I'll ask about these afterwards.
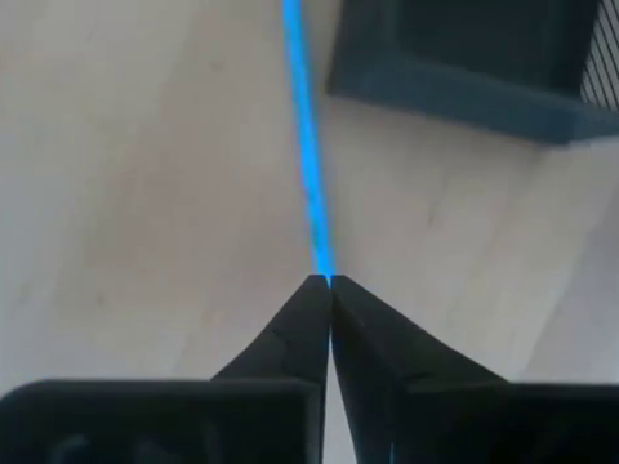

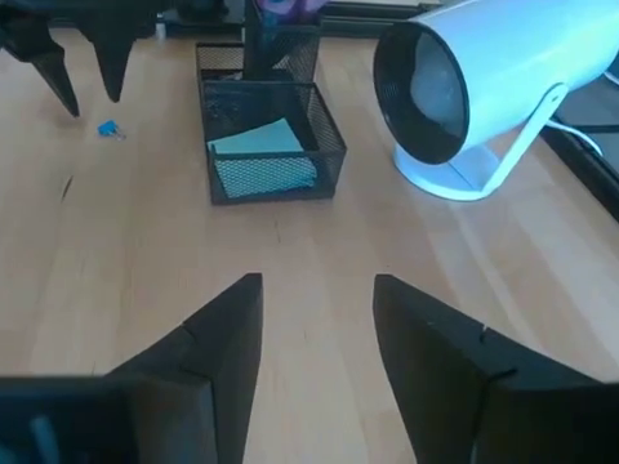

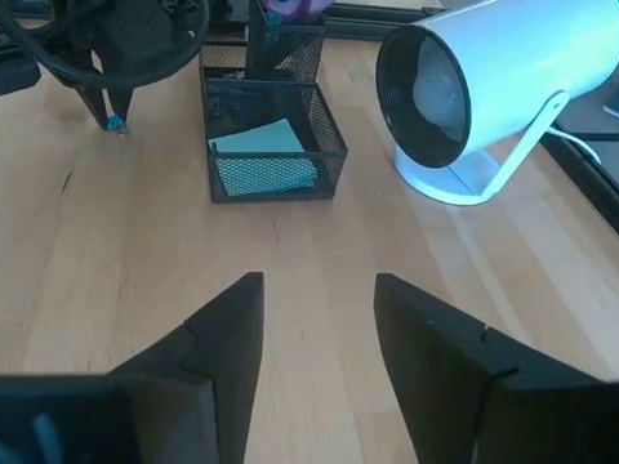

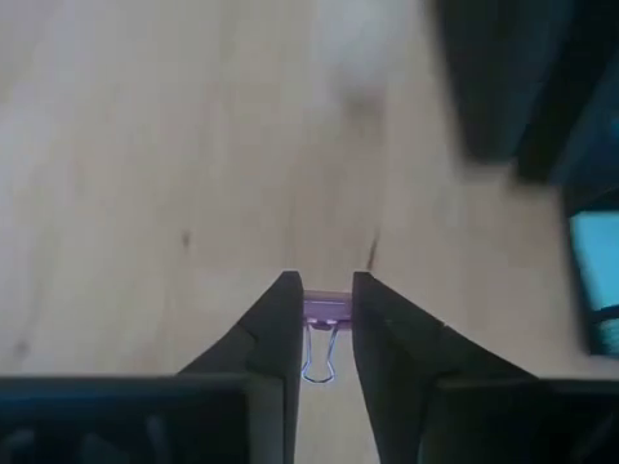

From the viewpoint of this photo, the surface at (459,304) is 0.206m away.
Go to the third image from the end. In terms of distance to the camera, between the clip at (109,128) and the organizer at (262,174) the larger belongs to the clip.
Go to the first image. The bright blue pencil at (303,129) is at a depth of 0.156m.
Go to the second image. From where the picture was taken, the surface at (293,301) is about 0.284m away.
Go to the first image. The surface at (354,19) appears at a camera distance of 0.154m.
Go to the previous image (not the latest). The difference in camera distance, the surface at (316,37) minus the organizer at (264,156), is 0.050m.
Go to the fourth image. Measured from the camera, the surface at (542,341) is 0.212m away.
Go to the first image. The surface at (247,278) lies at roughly 0.155m from the camera.
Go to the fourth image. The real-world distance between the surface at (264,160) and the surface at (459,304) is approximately 0.117m.
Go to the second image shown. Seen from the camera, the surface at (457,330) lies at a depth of 0.074m.
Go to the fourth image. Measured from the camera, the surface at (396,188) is 0.220m away.
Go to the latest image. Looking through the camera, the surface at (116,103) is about 0.192m away.
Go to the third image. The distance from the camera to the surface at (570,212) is 0.402m.
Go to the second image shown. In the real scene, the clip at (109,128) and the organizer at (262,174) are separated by 0.163m, point to point.
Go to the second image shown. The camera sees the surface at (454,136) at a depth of 0.318m.
